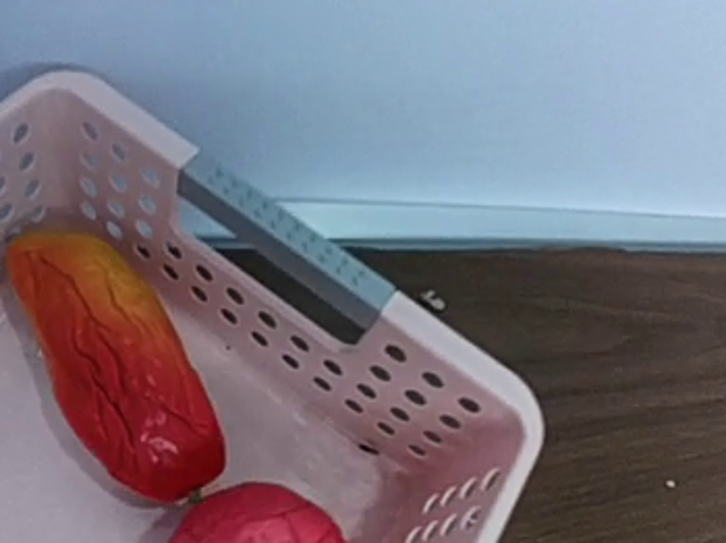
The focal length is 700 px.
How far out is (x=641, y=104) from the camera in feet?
1.07

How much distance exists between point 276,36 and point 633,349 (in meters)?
0.24

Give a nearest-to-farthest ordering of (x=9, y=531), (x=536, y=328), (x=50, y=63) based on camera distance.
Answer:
(x=9, y=531)
(x=50, y=63)
(x=536, y=328)

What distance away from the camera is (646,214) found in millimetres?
408

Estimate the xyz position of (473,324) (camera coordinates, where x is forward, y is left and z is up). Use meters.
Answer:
(0.325, -0.052, -0.025)

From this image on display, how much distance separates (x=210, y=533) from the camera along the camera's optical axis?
0.19 m

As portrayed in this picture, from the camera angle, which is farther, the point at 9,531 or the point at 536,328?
the point at 536,328

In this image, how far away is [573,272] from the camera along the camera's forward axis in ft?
1.18

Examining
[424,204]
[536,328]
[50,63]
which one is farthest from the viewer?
[424,204]

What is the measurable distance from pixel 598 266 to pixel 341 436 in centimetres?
17.8

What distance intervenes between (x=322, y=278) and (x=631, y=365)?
199mm

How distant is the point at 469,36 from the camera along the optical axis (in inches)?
10.68

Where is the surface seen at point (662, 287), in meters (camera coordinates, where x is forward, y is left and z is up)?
(0.374, -0.171, -0.009)

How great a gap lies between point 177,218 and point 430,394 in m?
0.11

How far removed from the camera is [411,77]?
0.944 ft

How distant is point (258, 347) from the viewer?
27.0 cm

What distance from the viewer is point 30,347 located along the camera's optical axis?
0.835 feet

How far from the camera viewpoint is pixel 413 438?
0.835ft

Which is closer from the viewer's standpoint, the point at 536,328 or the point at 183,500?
the point at 183,500

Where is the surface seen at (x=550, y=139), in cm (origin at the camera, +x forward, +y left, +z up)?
(33.9, -9.4, 6.7)

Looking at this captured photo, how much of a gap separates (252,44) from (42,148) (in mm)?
88

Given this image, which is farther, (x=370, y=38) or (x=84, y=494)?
(x=370, y=38)

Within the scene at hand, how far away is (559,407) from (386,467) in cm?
9.3
